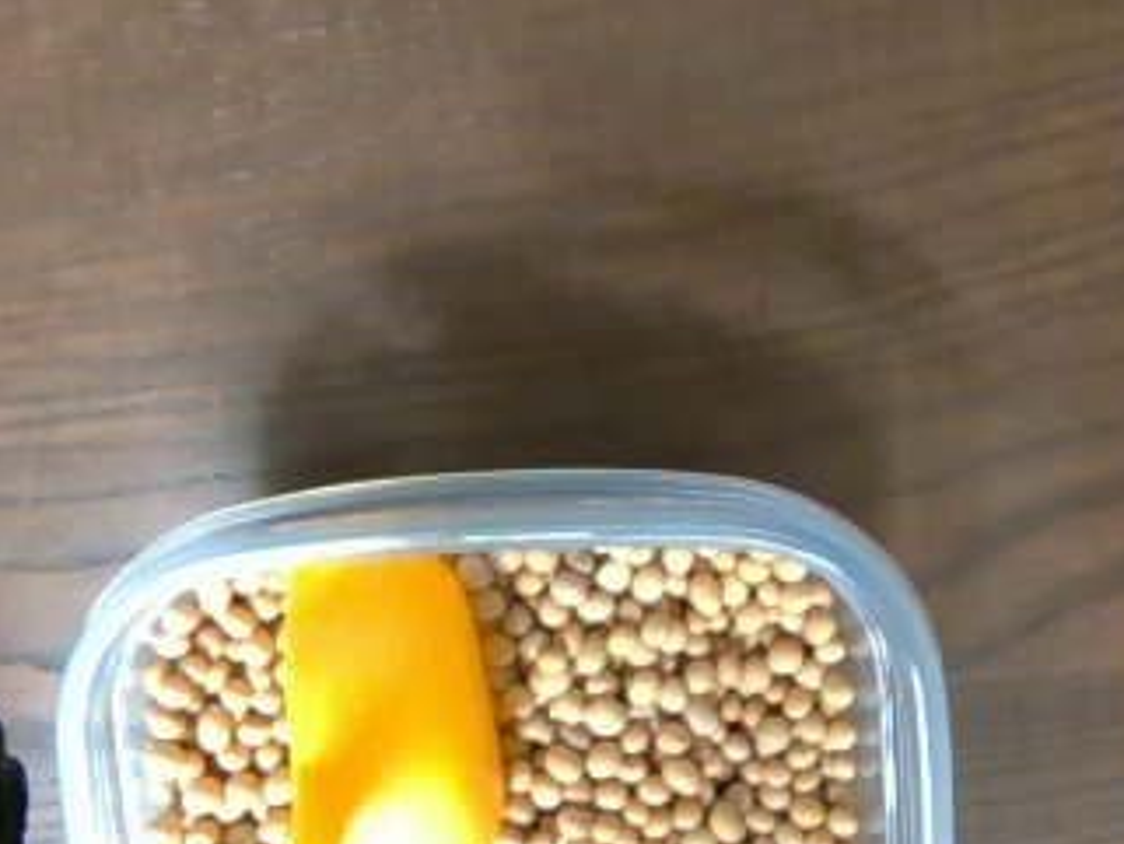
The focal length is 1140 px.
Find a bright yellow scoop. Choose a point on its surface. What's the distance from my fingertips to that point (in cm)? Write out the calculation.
Where the fingertips would meet: at (537, 754), depth ≈ 9.5 cm
Bright yellow scoop: at (390, 716), depth ≈ 19.5 cm
Ahead = object depth − fingertip depth = 19.5 − 9.5 = 10.0 cm
Right of the fingertips ≈ -2.5 cm
Down from the fingertips ≈ 3.0 cm
Total distance = √(ahead² + right² + down²) = √(10.0² + (-2.5)² + 3.0²) = 10.7 cm
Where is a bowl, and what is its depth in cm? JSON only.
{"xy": [428, 516], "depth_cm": 20.1}
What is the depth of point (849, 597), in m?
0.201
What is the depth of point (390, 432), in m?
0.270
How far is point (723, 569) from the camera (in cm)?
22.3
